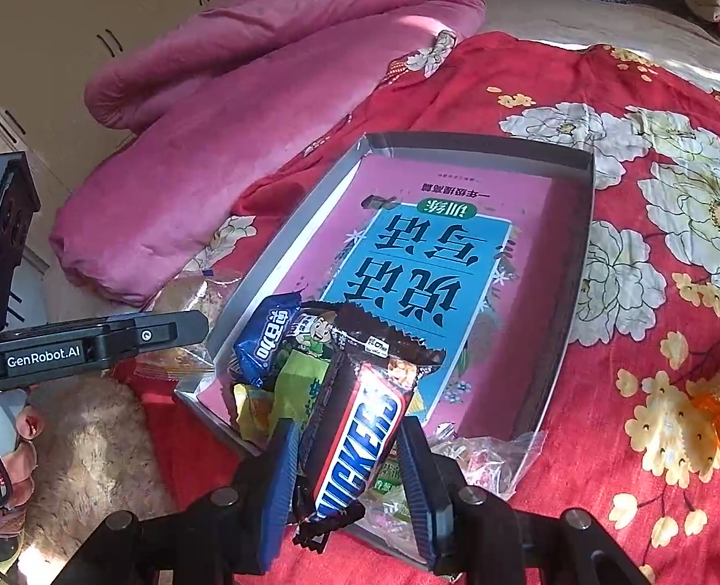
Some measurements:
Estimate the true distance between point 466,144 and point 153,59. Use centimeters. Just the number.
68.4
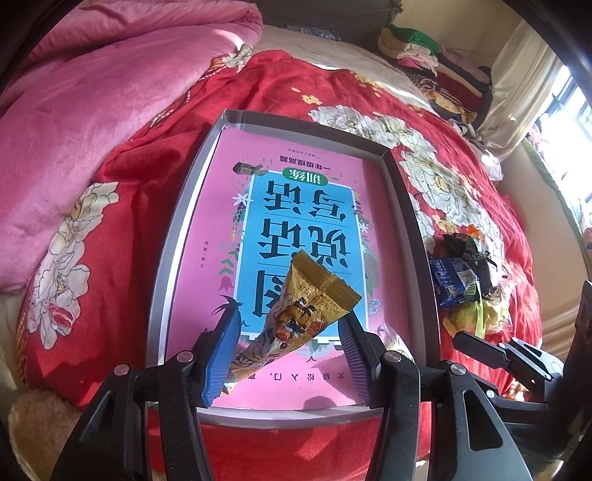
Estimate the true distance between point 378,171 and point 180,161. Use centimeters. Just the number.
24.4
